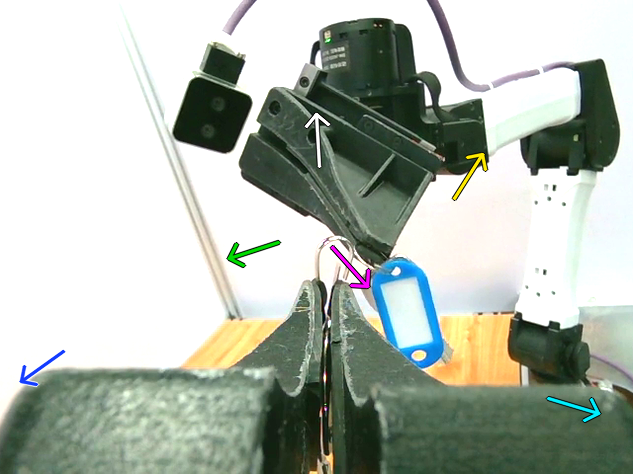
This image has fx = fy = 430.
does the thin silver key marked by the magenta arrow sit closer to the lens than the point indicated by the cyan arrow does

Nope.

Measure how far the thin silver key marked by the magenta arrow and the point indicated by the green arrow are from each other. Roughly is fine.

987 millimeters.

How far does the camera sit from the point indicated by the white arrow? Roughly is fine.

235 millimeters.

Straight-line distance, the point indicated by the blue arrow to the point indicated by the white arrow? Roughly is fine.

734 millimeters.

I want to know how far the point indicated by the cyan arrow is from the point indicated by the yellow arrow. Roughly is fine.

344 millimeters.

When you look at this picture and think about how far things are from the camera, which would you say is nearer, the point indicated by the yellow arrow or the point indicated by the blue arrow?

The point indicated by the yellow arrow.

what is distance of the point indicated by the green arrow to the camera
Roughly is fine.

1120 millimeters.

